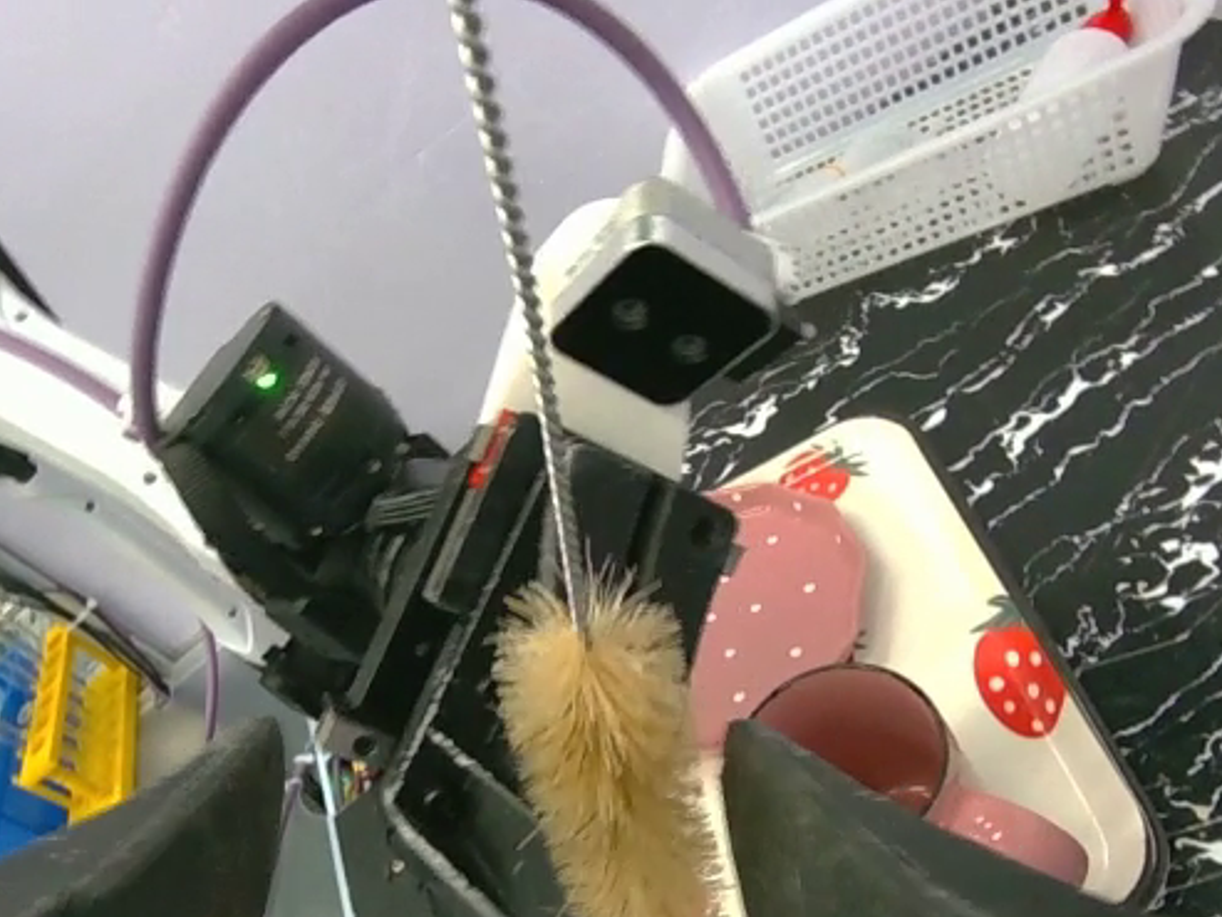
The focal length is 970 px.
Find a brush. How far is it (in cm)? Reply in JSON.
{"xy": [620, 789], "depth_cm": 14.3}
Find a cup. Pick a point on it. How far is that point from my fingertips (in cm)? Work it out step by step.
Where the fingertips would meet: pixel (501, 729), depth ≈ 14.9 cm
Cup: pixel (853, 715), depth ≈ 40.8 cm
Forward = object depth - fingertip depth = 40.8 - 14.9 = 25.9 cm
Right of the fingertips ≈ 14.5 cm
Down from the fingertips ≈ 2.8 cm
Distance = √(forward² + right² + down²) = √(25.9² + 14.5² + 2.8²) = 29.8 cm
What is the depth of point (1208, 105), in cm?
62.3
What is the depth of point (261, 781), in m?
0.127
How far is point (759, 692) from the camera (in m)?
0.553
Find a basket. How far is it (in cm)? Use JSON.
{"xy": [925, 73], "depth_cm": 77.6}
